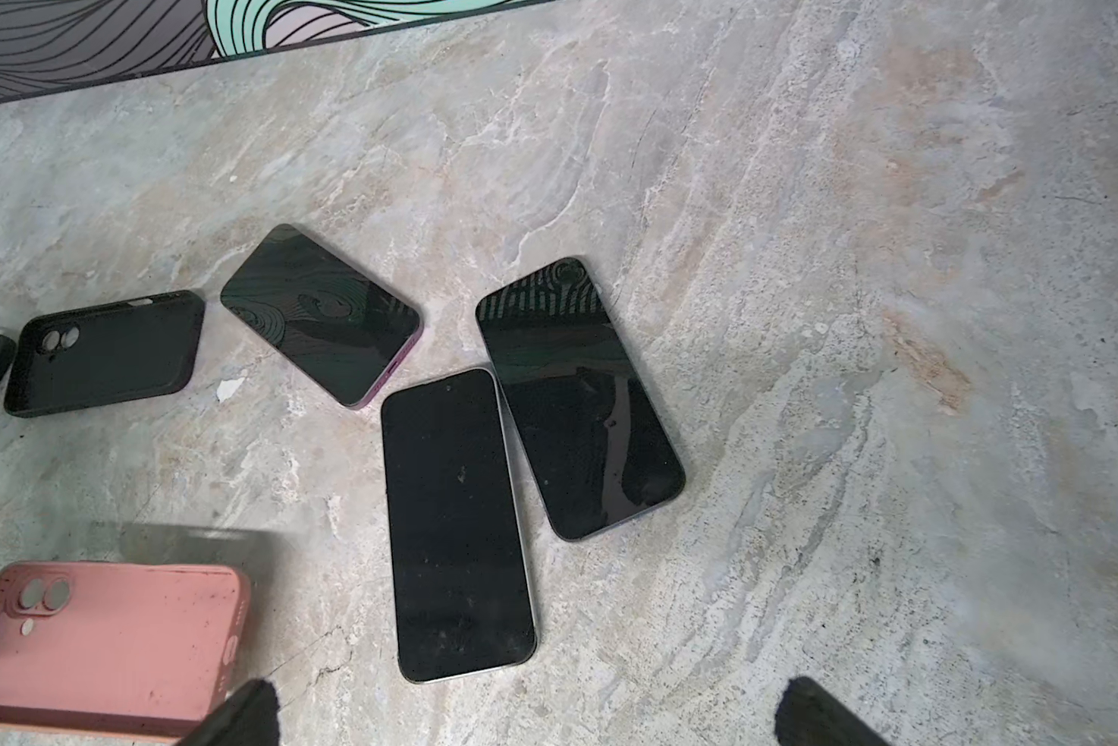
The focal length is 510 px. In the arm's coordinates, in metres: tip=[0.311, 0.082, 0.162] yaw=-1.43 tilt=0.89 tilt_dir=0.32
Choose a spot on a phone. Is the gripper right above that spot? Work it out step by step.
Phone: pixel (457, 526)
Where the gripper would land: (589, 672)
Gap right in the picture ≈ -0.064 m
Gap up in the picture ≈ 0.065 m
Picture right, in the arm's axes = (cos(yaw), sin(yaw)) = (cos(-1.43), sin(-1.43)) = (0.140, -0.990)
Picture up, in the arm's axes = (-sin(yaw), cos(yaw)) = (0.990, 0.140)
Move = gap right × picture right + gap up × picture up = -0.064 × (0.140, -0.990) + 0.065 × (0.990, 0.140) = (0.055, 0.072) m
Target = tip + move = (0.311, 0.082) + (0.055, 0.072) = (0.366, 0.154) m
Length of the move = √(0.055² + 0.072²) = 0.091 m
Lined up (within 0.02 m)? 0.091 ≥ 0.02, so no
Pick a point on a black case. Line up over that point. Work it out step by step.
Black case: pixel (108, 355)
Where the gripper would land: (589, 672)
Gap right in the picture ≈ -0.336 m
Gap up in the picture ≈ 0.193 m
Picture right, in the arm's axes = (cos(yaw), sin(yaw)) = (cos(-1.43), sin(-1.43)) = (0.140, -0.990)
Picture up, in the arm's axes = (-sin(yaw), cos(yaw)) = (0.990, 0.140)
Move = gap right × picture right + gap up × picture up = -0.336 × (0.140, -0.990) + 0.193 × (0.990, 0.140) = (0.144, 0.360) m
Target = tip + move = (0.311, 0.082) + (0.144, 0.360) = (0.455, 0.442) m
Length of the move = √(0.144² + 0.360²) = 0.388 m
Lined up before moving (within 0.02 m)? 0.388 ≥ 0.02, so no
